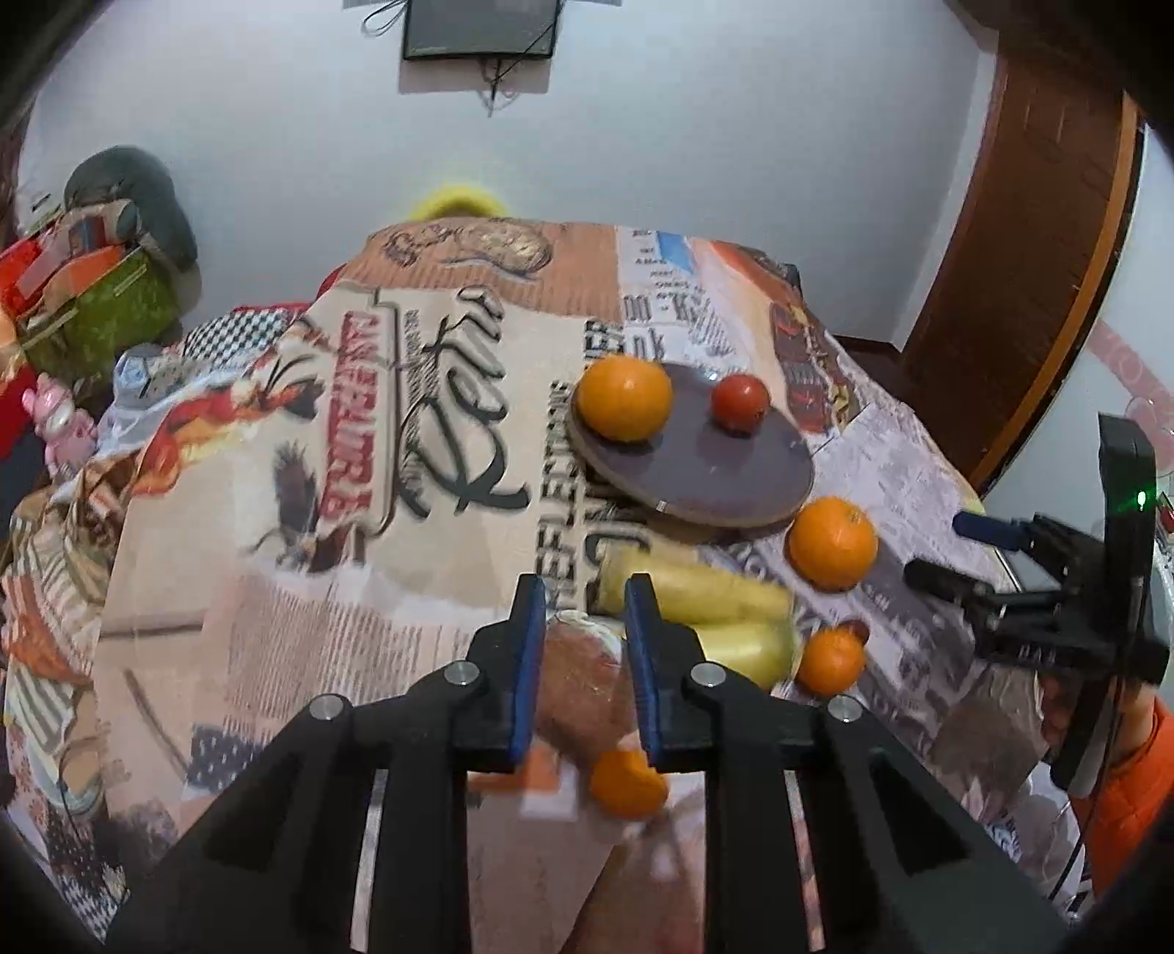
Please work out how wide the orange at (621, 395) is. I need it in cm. 6.7 cm.
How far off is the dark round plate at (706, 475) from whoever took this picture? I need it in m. 0.316 m.
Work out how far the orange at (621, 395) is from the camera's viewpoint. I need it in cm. 29.5 cm.
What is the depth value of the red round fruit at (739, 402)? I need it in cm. 33.7 cm.
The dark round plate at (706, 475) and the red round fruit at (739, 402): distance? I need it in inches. 2.7 in.
